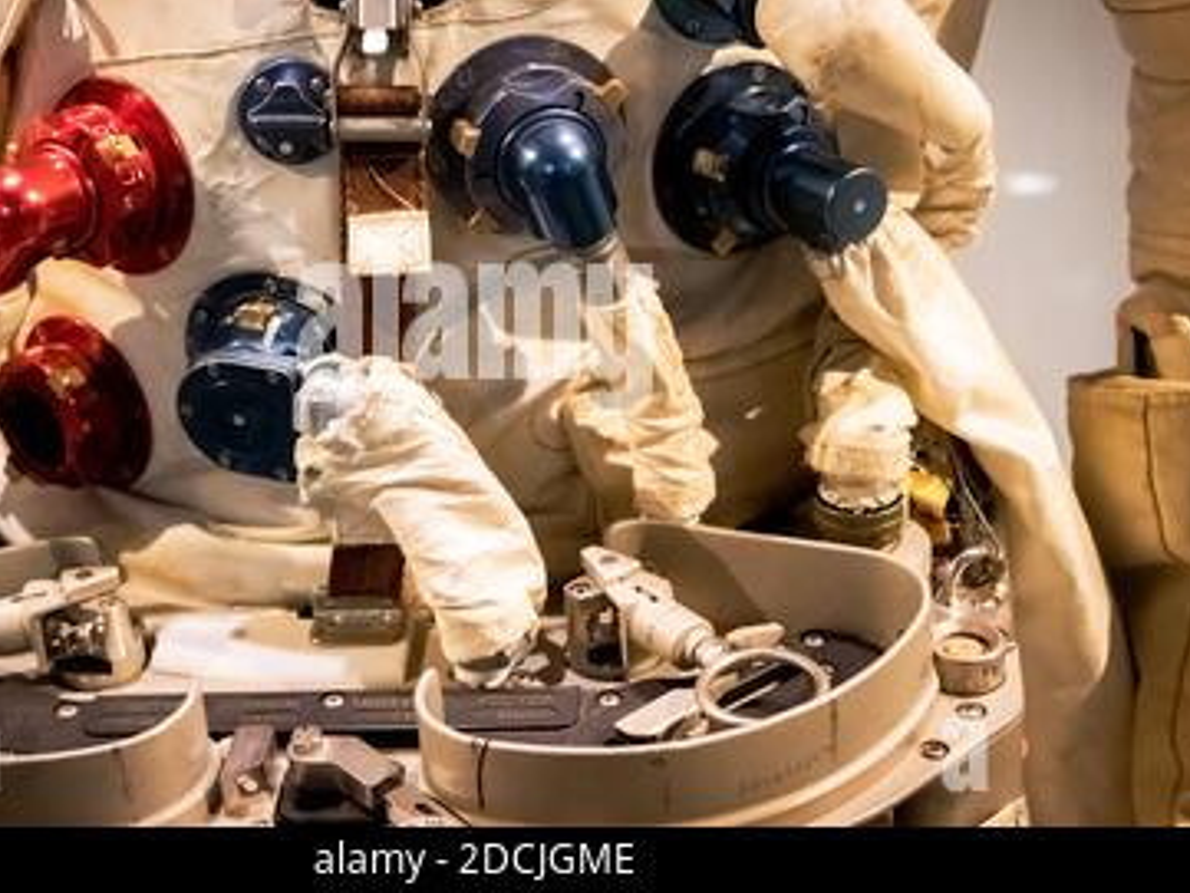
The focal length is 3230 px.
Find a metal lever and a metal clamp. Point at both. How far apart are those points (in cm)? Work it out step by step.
Metal lever: pixel (360, 779), depth ~ 112.5 cm
Metal clamp: pixel (8, 627), depth ~ 118.5 cm
Gap in the image plane ~ 14.0 cm
Depth gap = 118.5 - 112.5 = 6.0 cm
Straight-line distance = sqrt(gap in the image plane**2 + depth gap**2) = sqrt(14.0**2 + 6.0**2) = 15.2 cm
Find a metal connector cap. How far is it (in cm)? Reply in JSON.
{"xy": [759, 166], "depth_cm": 119.7}
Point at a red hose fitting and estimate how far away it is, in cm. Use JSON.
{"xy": [77, 196], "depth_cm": 117.6}
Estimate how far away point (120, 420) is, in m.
1.247
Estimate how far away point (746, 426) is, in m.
1.280
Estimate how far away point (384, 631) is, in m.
1.228
